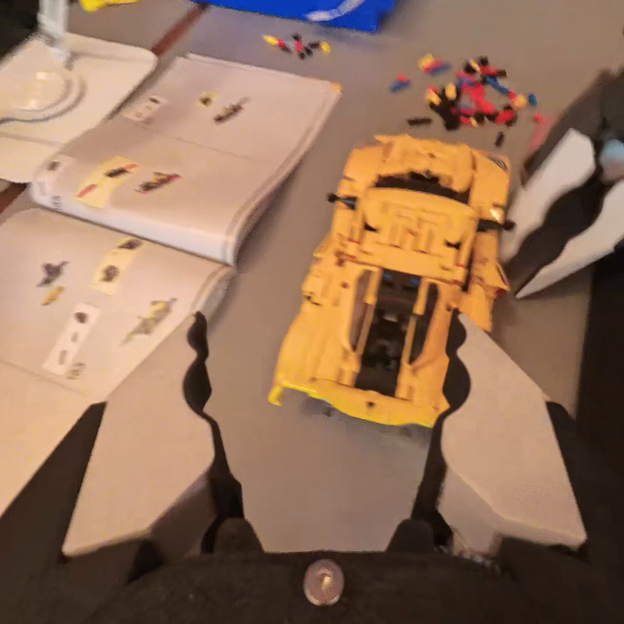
Q1. Calculate the distance from the open white instruction booklet seen at column 98, row 285 to the partly built yellow-and-black brick car seen at column 397, row 280. I need it in mm.
A1. 224 mm

Q2. Does the grey bench seen at column 321, row 486 appear deeper in the image than pixel column 506, row 81?
A2. nope

Q3. Estimate depth: the open white instruction booklet seen at column 98, row 285. I need it in mm.
A3. 276 mm

Q4. Determine whether the partly built yellow-and-black brick car seen at column 397, row 280 is positioned at a distance of less than 100 mm from the camera.
A4. nope

Q5. What's the range from the camera to pixel column 491, row 495, in mm?
A5. 60 mm

Q6. Tell me if pixel column 378, row 120 is nearer to the camera than 900 mm.
A6. yep

